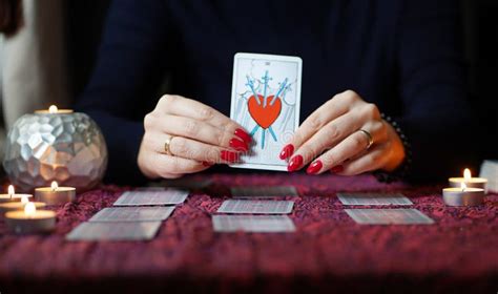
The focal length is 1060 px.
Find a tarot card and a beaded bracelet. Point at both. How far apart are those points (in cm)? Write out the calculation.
Tarot card: at (266, 105), depth ≈ 106.0 cm
Beaded bracelet: at (407, 156), depth ≈ 115.3 cm
Difference across the image ≈ 16.3 cm
Depth difference = 115.3 − 106.0 = 9.3 cm
Distance = √(difference across the image² + depth difference²) = √(16.3² + 9.3²) = 18.8 cm
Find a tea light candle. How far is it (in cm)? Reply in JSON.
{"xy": [30, 221], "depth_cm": 86.3}
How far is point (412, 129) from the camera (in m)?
1.17
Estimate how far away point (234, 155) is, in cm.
105.4
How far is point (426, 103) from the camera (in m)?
1.27
